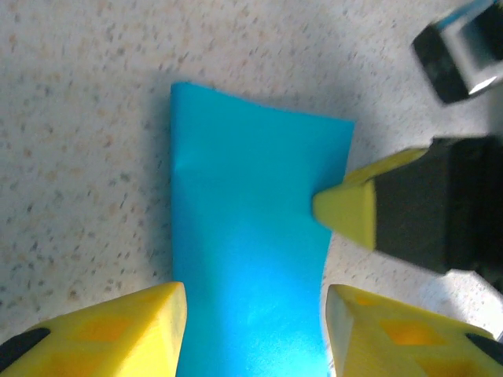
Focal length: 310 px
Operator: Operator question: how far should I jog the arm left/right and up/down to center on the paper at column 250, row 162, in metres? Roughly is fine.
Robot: Correction is 0.00m left and 0.01m up.
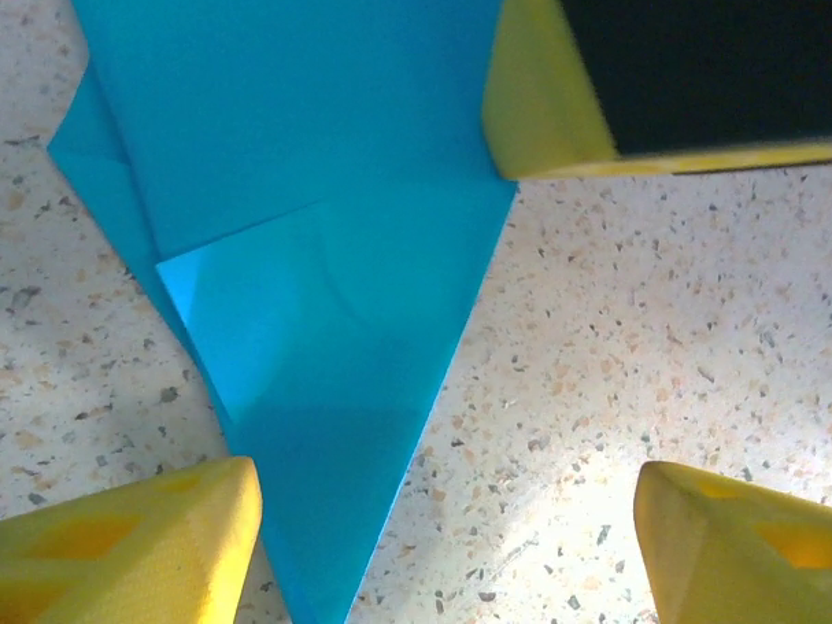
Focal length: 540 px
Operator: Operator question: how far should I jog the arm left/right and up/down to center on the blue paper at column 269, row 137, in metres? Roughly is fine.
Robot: Correction is 0.04m left and 0.05m up.
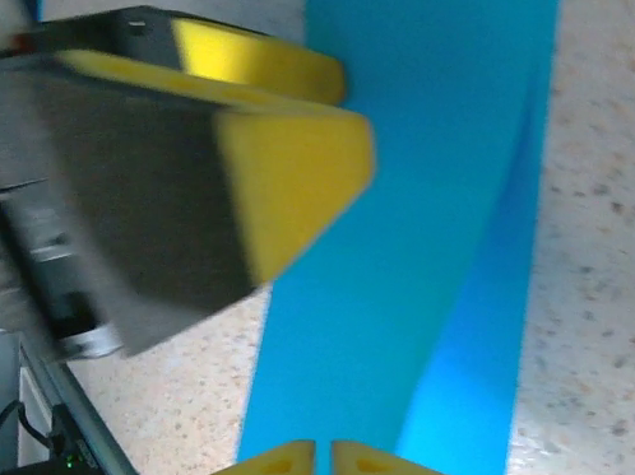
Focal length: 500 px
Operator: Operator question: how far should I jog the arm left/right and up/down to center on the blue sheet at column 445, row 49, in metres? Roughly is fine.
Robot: Correction is 0.04m right and 0.07m up.
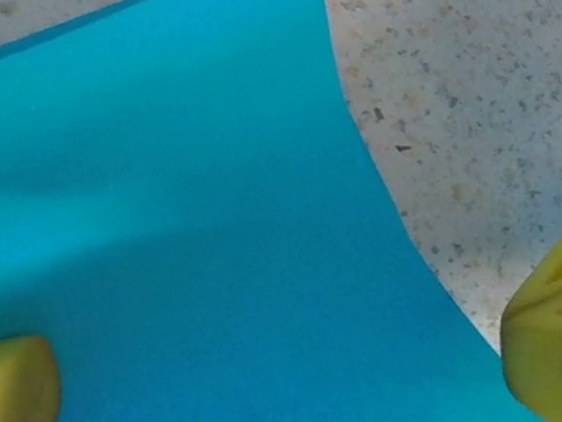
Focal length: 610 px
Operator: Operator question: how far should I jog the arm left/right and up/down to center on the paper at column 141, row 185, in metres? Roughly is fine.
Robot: Correction is 0.03m left and 0.02m up.
